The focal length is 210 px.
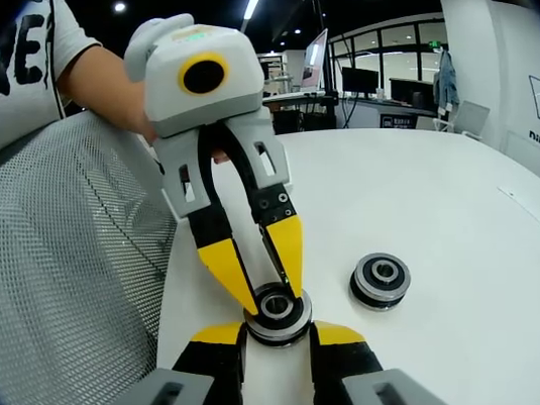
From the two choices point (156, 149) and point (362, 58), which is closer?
point (156, 149)

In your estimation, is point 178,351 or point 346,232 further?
point 346,232

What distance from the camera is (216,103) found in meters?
0.105

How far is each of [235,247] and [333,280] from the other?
82mm

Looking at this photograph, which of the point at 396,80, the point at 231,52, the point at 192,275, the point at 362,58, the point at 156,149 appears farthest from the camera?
the point at 362,58

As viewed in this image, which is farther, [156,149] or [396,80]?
[396,80]

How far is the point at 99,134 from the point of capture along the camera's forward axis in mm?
187

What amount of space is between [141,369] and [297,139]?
0.539 metres

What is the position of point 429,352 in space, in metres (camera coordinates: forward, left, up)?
(0.080, -0.101, -0.091)

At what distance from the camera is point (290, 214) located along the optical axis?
12.4 centimetres

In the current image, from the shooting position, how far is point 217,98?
0.335ft

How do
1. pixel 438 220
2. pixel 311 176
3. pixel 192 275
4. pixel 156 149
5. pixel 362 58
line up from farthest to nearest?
pixel 362 58
pixel 311 176
pixel 438 220
pixel 192 275
pixel 156 149

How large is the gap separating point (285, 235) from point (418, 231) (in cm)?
15.8

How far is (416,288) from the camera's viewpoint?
0.126m

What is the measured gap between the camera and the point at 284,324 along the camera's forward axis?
106 millimetres

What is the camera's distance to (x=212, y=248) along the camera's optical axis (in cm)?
11.3

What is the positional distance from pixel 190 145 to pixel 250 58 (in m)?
0.064

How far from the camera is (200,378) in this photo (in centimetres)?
5.1

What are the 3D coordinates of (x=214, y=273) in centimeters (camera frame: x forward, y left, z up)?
(11.0, 3.1, -3.8)

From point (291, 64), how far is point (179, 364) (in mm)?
5206

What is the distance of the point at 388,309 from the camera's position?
0.383 ft

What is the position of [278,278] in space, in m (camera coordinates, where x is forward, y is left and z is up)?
(0.159, -0.006, -0.059)

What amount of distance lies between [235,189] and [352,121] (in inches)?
87.26
